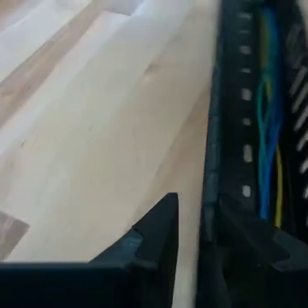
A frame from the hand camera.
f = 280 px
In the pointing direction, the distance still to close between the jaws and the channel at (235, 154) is 5.3 cm.
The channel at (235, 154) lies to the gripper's right.
